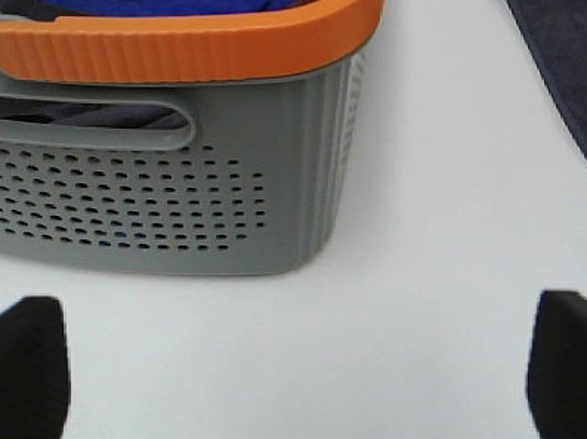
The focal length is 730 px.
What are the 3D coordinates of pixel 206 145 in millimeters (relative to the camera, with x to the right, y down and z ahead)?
(-37, -31, 306)

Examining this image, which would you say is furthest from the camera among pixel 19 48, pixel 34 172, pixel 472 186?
pixel 472 186

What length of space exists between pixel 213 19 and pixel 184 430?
0.206m

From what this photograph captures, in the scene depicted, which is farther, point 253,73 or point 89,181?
point 89,181

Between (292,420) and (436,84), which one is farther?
(436,84)

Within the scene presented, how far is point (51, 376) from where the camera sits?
114 mm

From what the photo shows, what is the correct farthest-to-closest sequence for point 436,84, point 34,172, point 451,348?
point 436,84
point 451,348
point 34,172

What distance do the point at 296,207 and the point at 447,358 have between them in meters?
0.112

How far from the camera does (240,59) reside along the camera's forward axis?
0.256 meters

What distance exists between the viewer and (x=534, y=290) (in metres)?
0.407

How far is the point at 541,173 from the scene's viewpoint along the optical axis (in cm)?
45.5

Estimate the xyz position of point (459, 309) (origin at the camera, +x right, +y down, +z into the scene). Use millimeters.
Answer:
(89, 48, 400)

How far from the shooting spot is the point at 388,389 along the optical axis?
375mm

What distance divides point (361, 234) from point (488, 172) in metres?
0.095

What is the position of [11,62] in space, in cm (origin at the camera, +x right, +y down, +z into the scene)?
(-10.1, -5.6, 26.0)

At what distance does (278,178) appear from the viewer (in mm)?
331

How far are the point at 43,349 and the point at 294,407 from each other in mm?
271

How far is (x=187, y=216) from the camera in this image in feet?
1.167

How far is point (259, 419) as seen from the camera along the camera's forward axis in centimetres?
36.6

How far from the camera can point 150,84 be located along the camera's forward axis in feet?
0.868

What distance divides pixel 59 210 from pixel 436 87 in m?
0.270

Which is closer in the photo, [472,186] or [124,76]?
[124,76]

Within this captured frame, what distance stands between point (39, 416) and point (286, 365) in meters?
0.278
